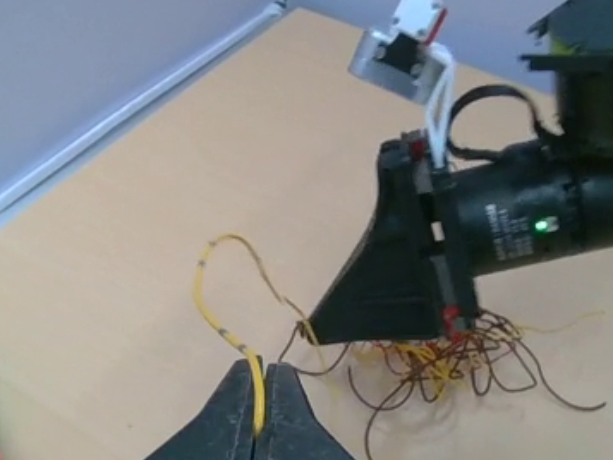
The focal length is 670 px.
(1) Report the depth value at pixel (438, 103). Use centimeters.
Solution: The camera is 32 cm from pixel (438, 103).
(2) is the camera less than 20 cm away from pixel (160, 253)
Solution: no
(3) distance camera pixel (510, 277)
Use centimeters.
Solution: Roughly 57 cm.
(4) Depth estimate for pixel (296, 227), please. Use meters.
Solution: Somewhere near 0.59 m.
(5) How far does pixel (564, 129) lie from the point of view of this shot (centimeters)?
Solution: I'd say 29 cm.
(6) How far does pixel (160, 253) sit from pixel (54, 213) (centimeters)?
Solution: 11 cm
